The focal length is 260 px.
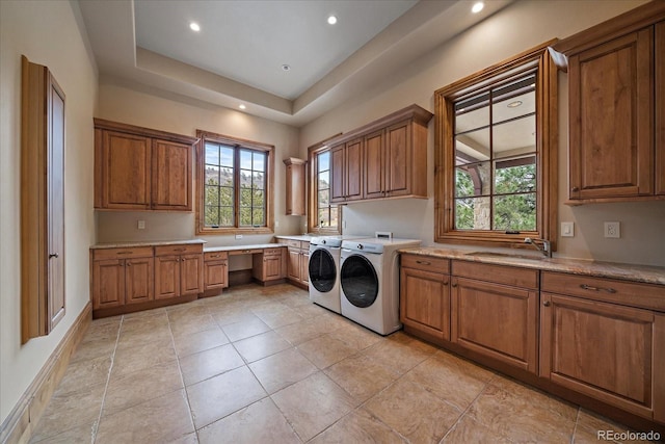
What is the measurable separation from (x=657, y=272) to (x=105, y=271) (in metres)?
4.98

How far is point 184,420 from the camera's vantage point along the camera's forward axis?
1549 mm

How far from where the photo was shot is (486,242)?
257cm

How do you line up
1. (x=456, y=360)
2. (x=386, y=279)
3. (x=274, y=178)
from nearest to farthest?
(x=456, y=360) → (x=386, y=279) → (x=274, y=178)

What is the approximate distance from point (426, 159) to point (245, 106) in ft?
11.0

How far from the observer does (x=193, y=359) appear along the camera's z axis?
2232 mm

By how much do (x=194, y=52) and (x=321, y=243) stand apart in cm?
323

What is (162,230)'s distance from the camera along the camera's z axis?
4.00 metres

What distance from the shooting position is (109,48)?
10.1 ft

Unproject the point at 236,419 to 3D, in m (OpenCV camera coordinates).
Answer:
(-0.58, 1.20, 1.56)

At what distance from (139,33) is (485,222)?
4.72 metres

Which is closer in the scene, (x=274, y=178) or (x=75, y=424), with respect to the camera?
(x=75, y=424)

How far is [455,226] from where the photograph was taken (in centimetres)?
298

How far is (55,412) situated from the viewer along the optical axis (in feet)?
5.26

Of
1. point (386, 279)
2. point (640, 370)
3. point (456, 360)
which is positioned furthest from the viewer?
point (386, 279)

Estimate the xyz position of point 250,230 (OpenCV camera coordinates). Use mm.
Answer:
(-1575, 161, 4949)

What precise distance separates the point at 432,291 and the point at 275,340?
162 centimetres

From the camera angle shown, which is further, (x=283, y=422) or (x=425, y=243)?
(x=425, y=243)

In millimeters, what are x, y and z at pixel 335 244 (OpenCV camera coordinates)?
(33, 294, 3295)

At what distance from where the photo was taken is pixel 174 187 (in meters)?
3.80

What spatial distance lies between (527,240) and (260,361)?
2484 mm

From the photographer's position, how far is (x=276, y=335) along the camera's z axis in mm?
2691
